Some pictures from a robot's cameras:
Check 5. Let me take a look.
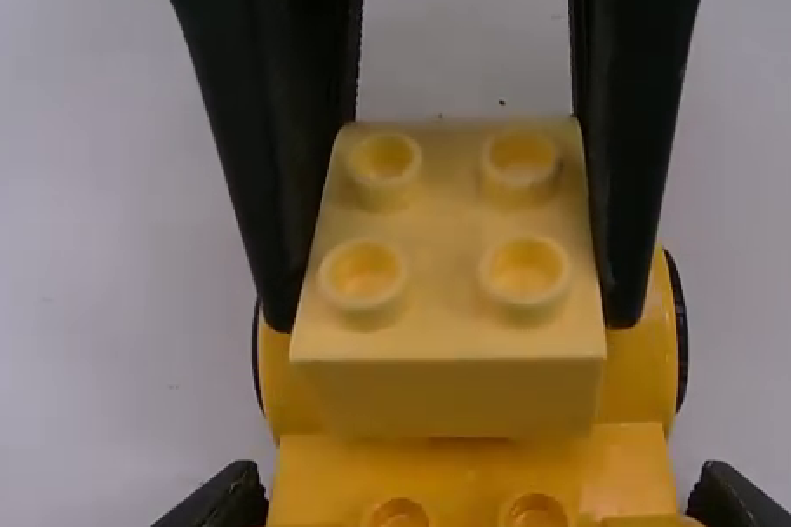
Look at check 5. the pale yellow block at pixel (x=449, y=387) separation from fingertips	2.7 cm
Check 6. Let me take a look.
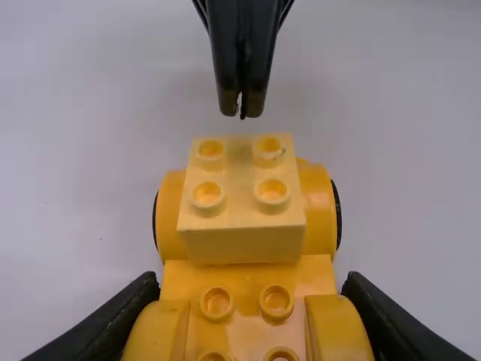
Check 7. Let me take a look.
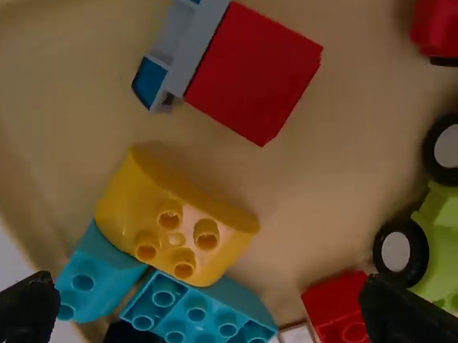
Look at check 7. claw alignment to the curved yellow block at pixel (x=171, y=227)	left by 1.4 cm and up by 0.3 cm
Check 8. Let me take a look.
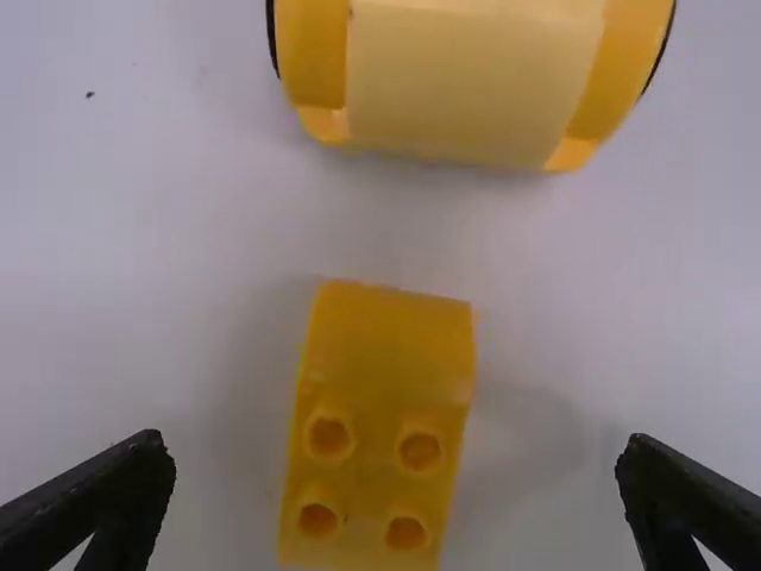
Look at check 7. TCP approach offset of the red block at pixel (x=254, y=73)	2.8 cm
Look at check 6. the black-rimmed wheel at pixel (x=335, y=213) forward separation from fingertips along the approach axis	0.5 cm
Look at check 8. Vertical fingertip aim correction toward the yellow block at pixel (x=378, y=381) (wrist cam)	up
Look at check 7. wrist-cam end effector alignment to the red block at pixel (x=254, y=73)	right by 1.4 cm and up by 5.9 cm
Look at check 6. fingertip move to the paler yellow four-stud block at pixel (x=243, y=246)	left by 0.1 cm, up by 2.3 cm and back by 0.7 cm
